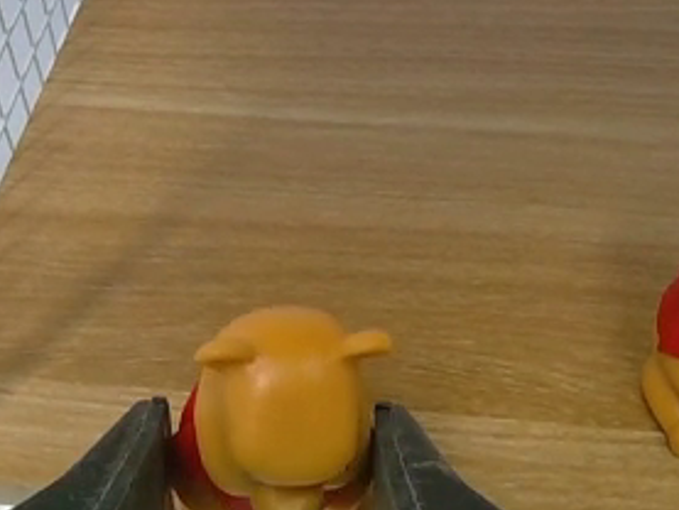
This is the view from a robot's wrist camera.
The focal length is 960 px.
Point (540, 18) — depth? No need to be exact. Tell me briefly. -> The depth is 25 centimetres.
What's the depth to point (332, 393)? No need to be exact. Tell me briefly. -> 12 centimetres or so.
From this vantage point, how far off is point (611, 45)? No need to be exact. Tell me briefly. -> I'd say 24 centimetres.
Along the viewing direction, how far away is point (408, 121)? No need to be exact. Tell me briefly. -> Roughly 22 centimetres from the viewpoint.
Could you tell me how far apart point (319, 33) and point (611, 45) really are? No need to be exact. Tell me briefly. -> 7 centimetres
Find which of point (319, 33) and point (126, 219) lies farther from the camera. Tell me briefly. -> My answer is point (319, 33).
